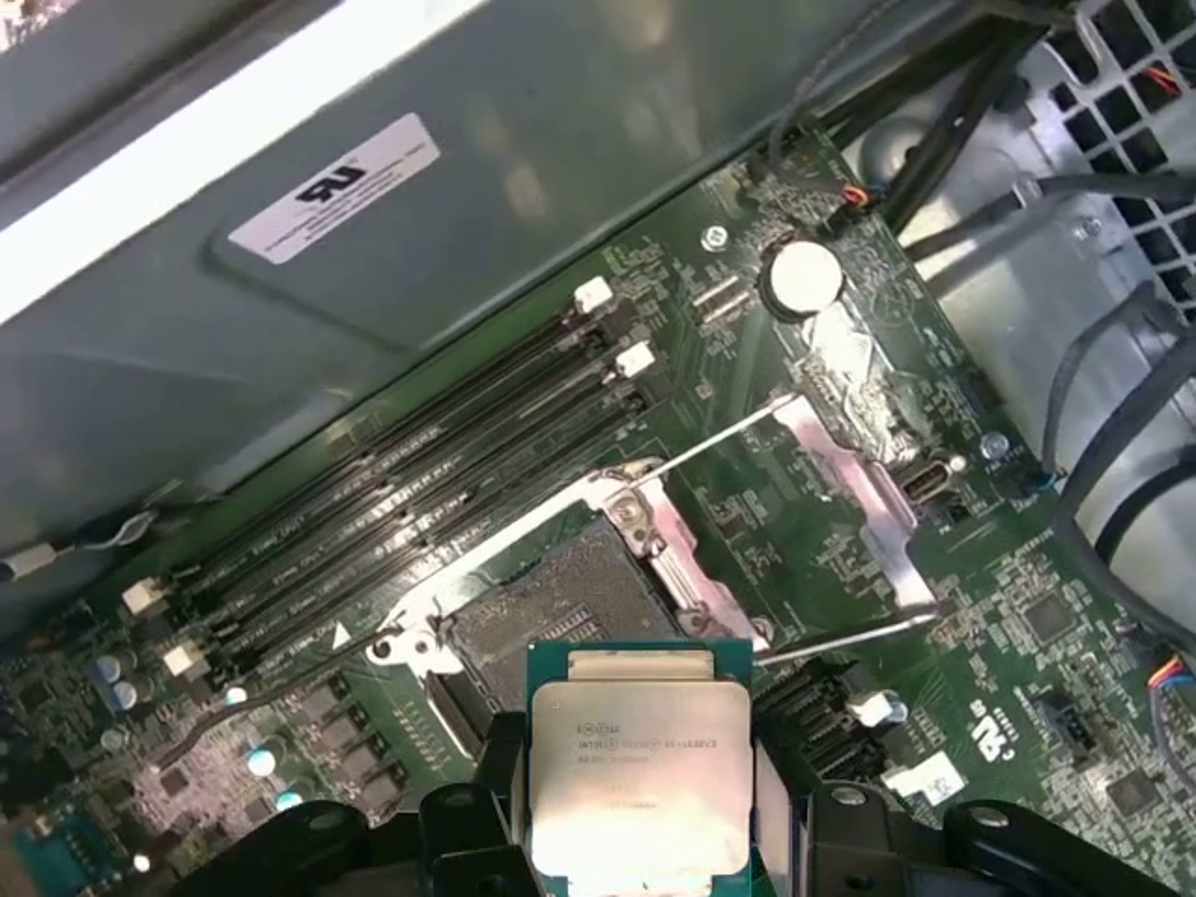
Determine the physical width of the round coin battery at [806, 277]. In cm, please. about 2.4 cm
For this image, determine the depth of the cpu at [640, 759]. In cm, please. about 14.4 cm
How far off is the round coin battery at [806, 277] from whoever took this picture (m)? about 0.209 m
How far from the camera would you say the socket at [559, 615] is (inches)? about 8.4 in
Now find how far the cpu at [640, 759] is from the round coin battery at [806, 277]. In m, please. about 0.137 m
